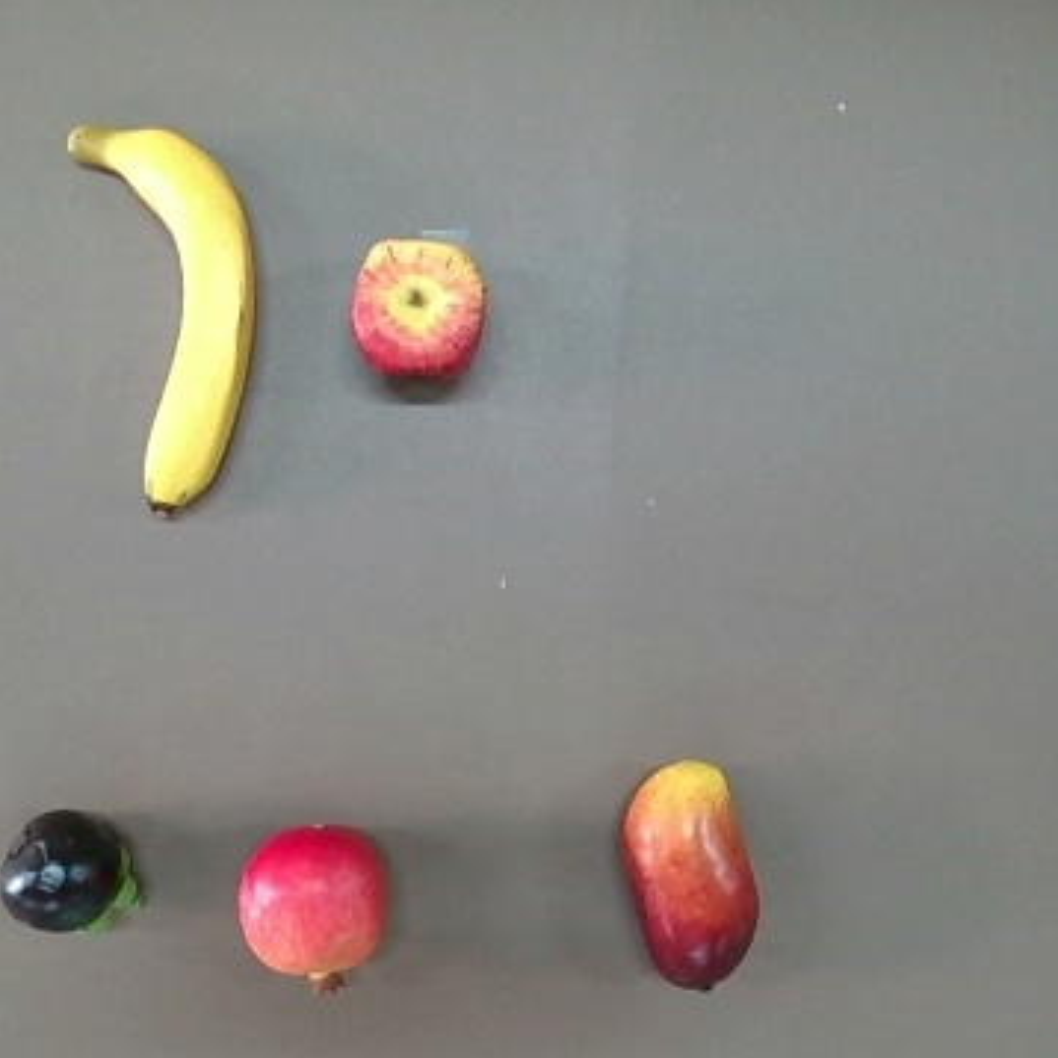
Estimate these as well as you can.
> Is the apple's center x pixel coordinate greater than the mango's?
No
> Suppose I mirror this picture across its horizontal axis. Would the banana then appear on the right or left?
Left
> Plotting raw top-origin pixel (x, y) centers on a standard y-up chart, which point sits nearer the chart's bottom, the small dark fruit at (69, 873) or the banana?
The banana
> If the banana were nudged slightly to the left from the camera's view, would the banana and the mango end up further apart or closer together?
Further apart
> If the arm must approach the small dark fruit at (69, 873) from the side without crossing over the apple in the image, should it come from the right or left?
Left
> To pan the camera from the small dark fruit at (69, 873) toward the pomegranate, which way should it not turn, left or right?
Left
